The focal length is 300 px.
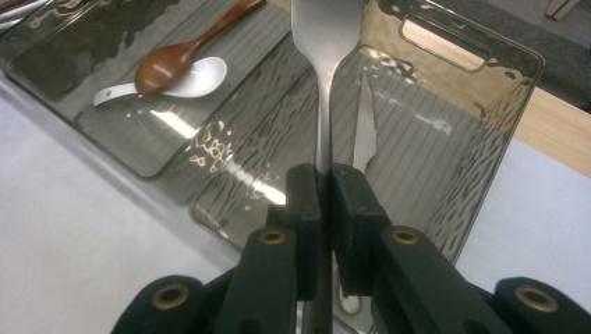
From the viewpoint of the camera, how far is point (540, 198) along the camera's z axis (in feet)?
0.901

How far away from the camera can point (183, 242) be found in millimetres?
255

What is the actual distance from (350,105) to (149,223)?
0.713ft

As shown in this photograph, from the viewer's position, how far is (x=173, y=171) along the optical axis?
0.684ft

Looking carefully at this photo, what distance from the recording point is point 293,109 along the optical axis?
0.845 ft

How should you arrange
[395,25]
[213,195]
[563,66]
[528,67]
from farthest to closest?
[563,66] > [395,25] > [528,67] > [213,195]

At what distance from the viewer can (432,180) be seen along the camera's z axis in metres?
0.279

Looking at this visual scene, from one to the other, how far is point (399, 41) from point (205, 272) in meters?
0.287

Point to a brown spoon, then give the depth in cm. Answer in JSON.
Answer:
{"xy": [167, 63], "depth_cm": 28.4}

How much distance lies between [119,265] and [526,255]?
0.343 m

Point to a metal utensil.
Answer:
(324, 42)

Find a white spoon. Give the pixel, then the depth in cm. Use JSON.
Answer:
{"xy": [198, 77], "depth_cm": 29.1}

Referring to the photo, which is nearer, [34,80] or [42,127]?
[34,80]

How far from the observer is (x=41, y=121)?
29.1 centimetres

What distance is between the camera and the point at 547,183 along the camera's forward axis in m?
0.280

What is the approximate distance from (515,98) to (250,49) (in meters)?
0.253

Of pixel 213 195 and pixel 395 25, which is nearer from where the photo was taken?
pixel 213 195

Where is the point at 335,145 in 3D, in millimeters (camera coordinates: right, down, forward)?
(39, -22, 289)

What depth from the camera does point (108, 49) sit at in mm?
299

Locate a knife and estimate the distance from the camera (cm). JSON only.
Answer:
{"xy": [363, 132], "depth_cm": 29.3}

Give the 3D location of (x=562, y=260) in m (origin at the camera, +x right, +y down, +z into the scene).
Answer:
(0.229, 0.079, 0.256)
